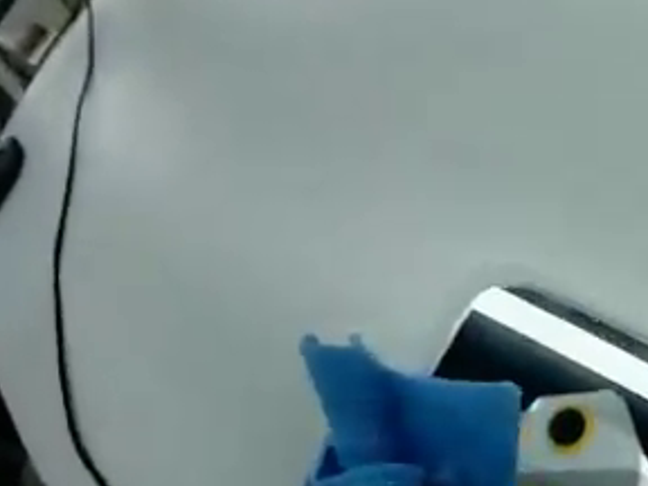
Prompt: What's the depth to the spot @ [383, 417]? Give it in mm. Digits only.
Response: 111

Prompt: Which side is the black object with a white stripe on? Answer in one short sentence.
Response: It is on the right side.

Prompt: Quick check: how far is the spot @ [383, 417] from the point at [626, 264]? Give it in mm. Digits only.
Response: 85

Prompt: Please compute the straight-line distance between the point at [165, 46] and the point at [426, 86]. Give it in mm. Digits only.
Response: 215

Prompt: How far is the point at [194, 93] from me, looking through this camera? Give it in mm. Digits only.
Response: 257

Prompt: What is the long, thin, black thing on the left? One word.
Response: Cable

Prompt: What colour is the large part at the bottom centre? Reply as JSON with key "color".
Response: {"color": "blue"}

